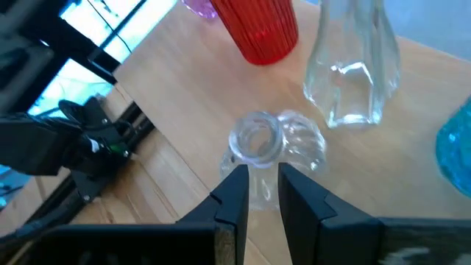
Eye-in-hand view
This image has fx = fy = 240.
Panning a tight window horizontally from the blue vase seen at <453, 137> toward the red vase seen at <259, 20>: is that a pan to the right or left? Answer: left
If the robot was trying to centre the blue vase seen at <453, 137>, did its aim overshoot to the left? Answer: yes
